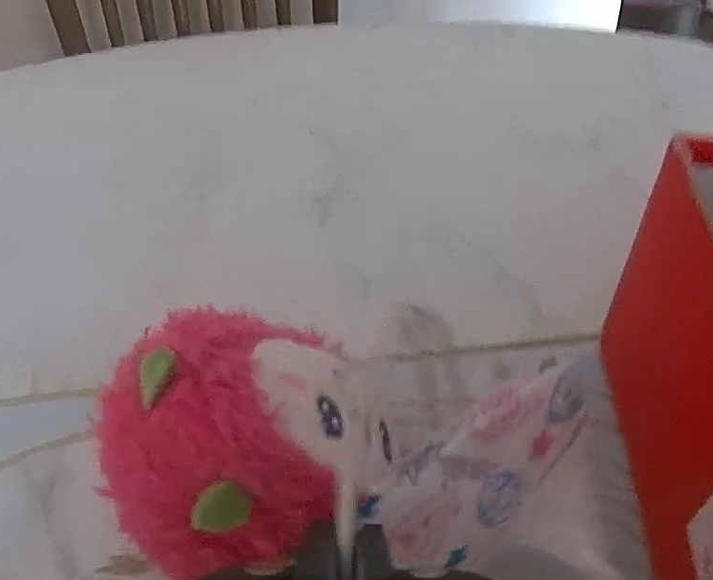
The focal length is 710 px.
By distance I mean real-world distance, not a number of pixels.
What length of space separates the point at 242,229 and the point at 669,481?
0.719ft

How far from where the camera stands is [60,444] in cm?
25.4

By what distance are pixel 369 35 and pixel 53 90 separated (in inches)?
8.48

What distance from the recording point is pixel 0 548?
0.224 meters

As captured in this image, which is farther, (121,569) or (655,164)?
(655,164)

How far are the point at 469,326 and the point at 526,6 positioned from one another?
1.040 meters

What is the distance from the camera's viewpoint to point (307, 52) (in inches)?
17.46

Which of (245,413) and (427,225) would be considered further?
(427,225)

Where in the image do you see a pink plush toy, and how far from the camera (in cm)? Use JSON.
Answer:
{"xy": [196, 446], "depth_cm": 16.4}

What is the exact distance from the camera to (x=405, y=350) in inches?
11.06

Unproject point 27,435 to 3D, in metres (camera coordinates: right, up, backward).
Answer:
(-0.132, -0.056, -0.257)

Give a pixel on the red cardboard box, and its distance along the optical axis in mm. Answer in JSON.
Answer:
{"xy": [678, 428], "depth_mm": 195}

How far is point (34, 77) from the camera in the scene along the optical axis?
1.473ft

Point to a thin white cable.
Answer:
(340, 514)

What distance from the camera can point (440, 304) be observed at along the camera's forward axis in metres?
0.297

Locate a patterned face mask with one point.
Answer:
(471,475)

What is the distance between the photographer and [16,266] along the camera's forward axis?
322 mm

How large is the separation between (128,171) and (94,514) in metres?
0.200

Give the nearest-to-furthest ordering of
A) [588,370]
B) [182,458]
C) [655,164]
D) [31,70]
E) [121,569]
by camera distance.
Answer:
[182,458], [121,569], [588,370], [655,164], [31,70]

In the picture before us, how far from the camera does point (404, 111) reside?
394 millimetres

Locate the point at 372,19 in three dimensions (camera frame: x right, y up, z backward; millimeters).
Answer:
(27, 462, -1141)
